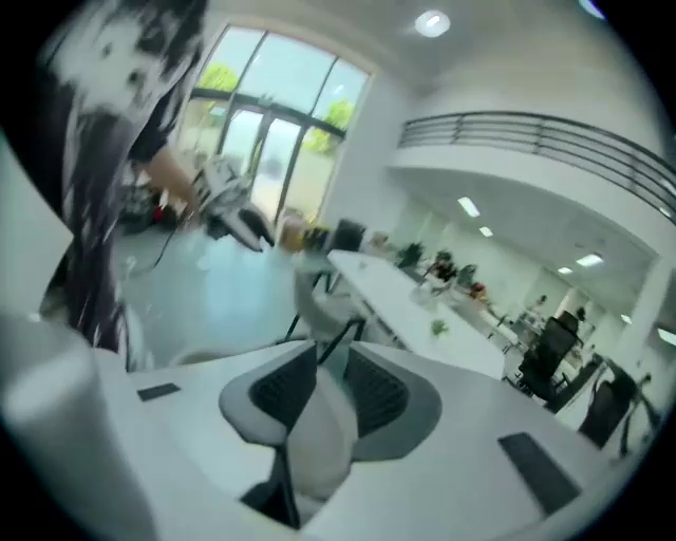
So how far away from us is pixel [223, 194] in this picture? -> 0.8 feet
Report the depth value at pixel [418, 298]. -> 2.7 feet
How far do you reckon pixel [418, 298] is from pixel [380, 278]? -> 0.9 feet
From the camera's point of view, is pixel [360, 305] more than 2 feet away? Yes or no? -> yes
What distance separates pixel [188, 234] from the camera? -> 8.1 feet
